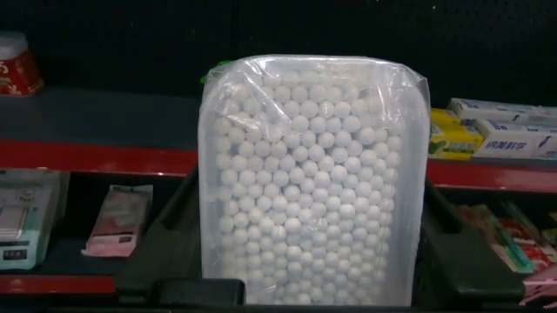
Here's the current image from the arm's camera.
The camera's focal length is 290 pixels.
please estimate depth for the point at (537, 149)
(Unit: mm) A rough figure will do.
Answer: 461 millimetres
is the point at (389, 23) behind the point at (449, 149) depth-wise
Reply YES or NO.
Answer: YES
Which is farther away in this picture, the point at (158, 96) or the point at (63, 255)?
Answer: The point at (63, 255)
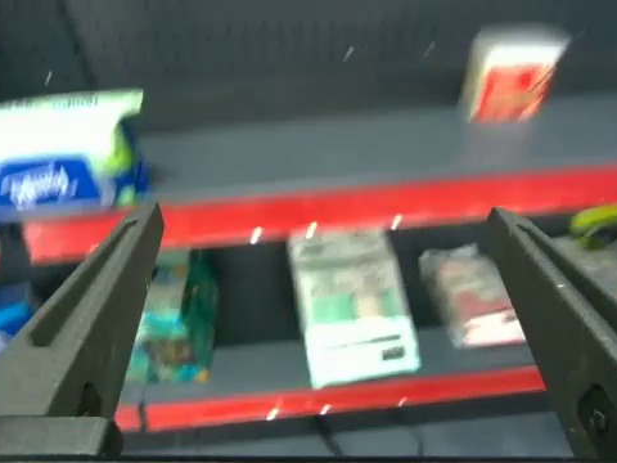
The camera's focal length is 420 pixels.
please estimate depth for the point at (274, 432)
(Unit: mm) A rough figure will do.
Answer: 1018 millimetres
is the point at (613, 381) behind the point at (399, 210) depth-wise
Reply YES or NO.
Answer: NO
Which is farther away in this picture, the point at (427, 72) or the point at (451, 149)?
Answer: The point at (427, 72)
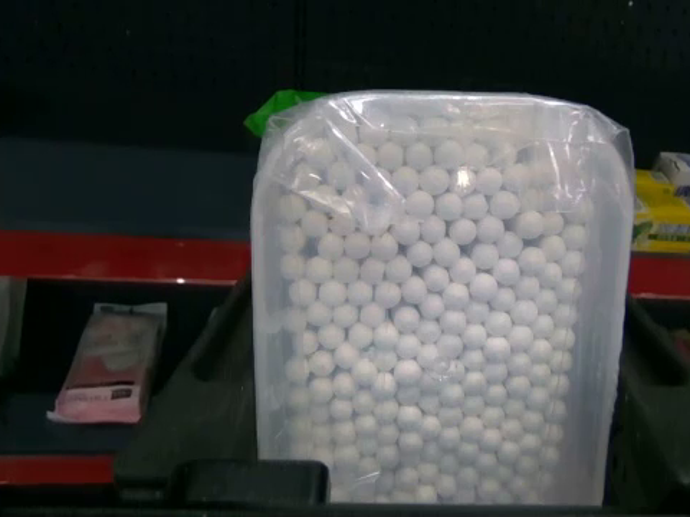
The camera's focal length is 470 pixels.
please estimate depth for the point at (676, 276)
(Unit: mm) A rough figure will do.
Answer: 428 millimetres
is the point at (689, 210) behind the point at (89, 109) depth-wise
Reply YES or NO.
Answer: NO
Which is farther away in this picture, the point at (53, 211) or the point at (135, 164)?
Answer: The point at (135, 164)
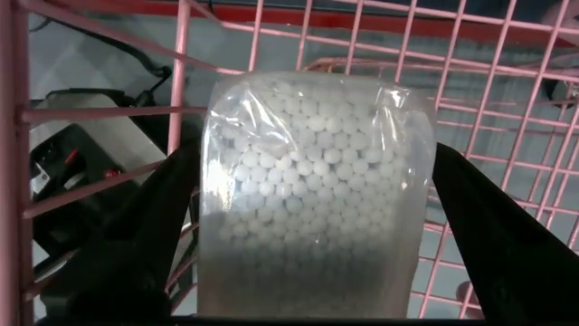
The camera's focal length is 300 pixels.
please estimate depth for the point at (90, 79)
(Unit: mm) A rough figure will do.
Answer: 893 millimetres
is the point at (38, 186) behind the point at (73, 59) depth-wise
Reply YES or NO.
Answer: NO
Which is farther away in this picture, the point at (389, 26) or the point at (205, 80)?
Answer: The point at (205, 80)
